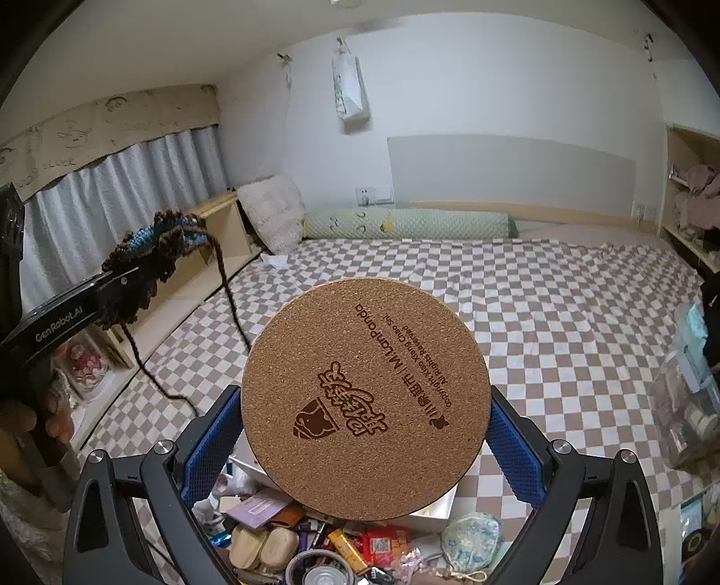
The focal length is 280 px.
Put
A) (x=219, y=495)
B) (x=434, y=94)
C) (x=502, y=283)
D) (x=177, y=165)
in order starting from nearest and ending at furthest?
1. (x=219, y=495)
2. (x=502, y=283)
3. (x=434, y=94)
4. (x=177, y=165)

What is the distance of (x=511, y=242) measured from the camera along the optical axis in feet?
2.985

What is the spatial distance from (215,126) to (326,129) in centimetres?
64.9

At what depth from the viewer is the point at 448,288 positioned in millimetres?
766

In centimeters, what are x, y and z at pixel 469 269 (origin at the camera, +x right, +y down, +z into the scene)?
(33.9, -12.8, 83.5)

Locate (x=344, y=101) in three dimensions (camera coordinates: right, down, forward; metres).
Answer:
(-0.072, -0.800, 0.845)

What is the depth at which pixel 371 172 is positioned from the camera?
1.111m

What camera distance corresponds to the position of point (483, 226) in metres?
0.979

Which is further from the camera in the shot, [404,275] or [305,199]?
[305,199]

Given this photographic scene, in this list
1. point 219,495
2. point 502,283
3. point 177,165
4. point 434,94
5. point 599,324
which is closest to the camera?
point 219,495

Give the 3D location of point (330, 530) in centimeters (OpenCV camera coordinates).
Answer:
(-4.6, 31.8, 30.4)

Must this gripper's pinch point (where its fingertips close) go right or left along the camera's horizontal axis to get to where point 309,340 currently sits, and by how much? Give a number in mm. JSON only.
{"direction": "left", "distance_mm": 21}

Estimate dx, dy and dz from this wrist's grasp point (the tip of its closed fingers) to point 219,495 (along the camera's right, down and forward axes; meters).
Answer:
(-0.240, 0.272, 0.210)

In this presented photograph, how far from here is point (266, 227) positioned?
103.8 cm

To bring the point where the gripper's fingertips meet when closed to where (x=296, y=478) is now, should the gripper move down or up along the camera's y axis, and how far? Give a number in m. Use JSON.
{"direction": "down", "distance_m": 0.025}

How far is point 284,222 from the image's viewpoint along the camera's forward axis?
1.087 metres

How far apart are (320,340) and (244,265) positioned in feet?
3.611

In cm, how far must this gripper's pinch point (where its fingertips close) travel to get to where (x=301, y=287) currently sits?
79.6

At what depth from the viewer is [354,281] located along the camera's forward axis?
0.106 m

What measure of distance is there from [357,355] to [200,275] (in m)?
1.215

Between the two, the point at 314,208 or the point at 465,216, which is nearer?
the point at 465,216

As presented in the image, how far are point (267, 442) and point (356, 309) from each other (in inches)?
2.38

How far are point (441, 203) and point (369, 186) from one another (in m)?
0.329

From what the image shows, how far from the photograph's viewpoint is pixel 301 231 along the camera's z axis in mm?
1188

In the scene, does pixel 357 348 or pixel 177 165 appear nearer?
pixel 357 348

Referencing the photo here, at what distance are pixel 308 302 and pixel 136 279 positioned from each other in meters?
0.132

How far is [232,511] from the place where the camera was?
29.2 cm
